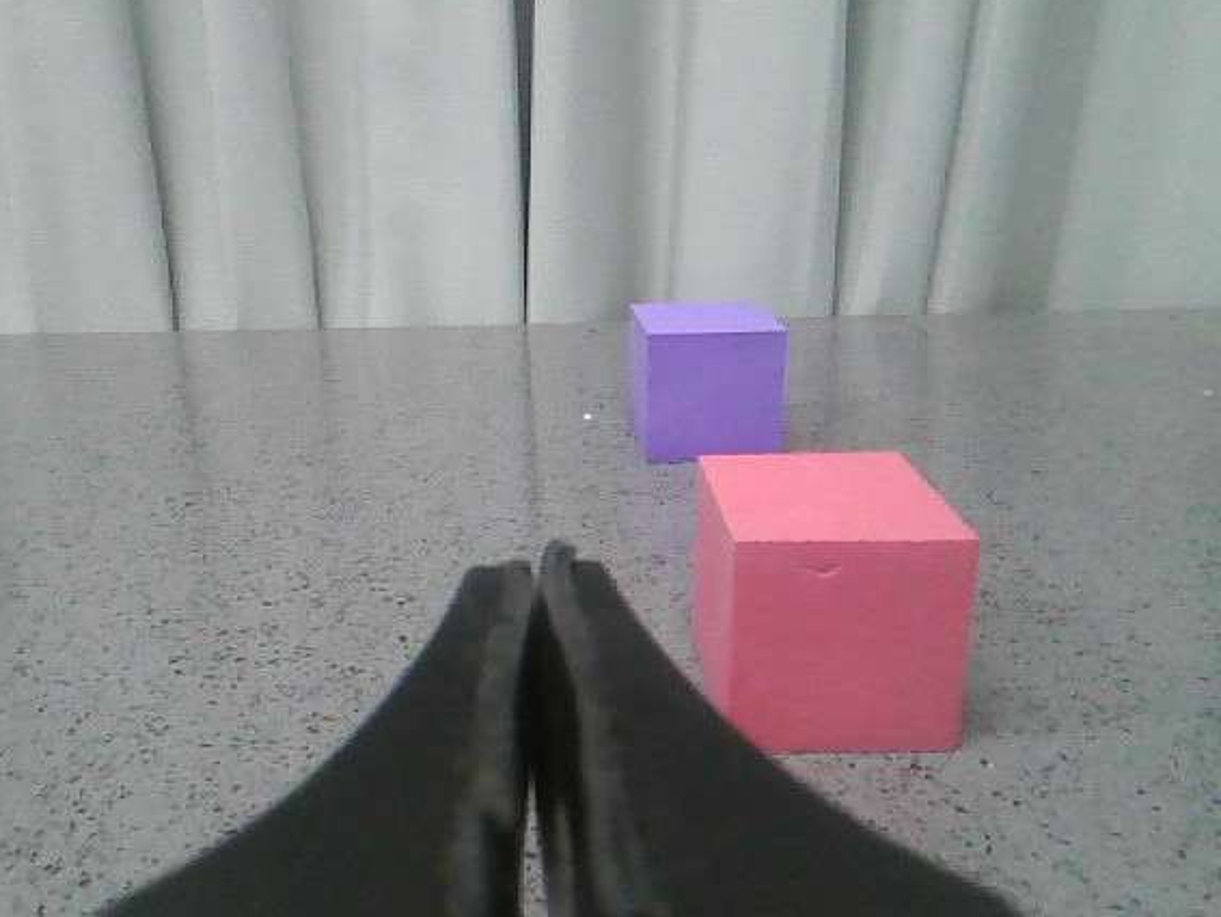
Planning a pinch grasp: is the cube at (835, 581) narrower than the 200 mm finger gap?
yep
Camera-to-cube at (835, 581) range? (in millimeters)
260 mm
